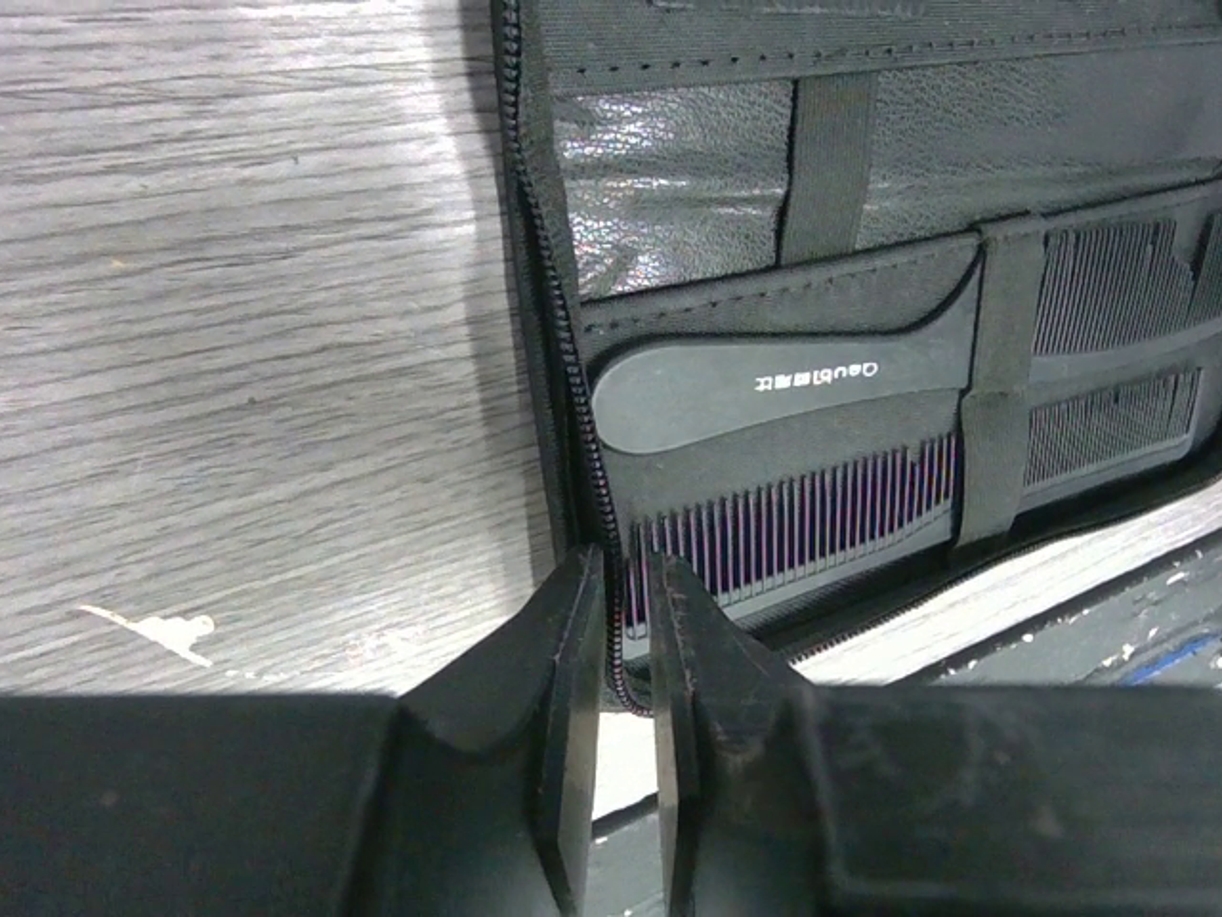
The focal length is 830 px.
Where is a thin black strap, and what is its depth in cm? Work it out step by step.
Position in the image: (831, 132)
Opposite edges: (818, 258), (837, 76)
Span in pixels = sqrt((837 - 818)^2 + (258 - 76)^2) = 183 px
Physical span: about 3.2 cm
Depth = focal length * physical span / span in pixels = 830 * 3.2 / 183 = 14.5 cm
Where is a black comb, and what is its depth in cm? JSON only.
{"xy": [776, 533], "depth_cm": 17.8}
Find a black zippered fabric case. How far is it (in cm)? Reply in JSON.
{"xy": [915, 228], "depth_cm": 16.9}
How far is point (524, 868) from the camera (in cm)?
6.2
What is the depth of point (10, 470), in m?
0.11
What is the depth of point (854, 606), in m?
0.20
